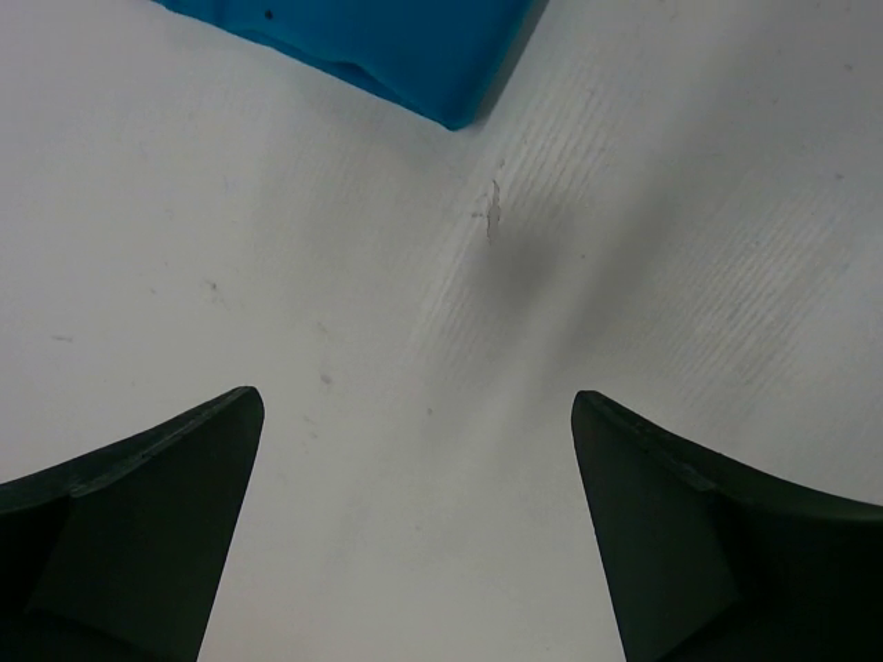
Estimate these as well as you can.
How far is the teal-blue cloth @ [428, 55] from my fingertips, in cm? Format: JSON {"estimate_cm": 16.0}
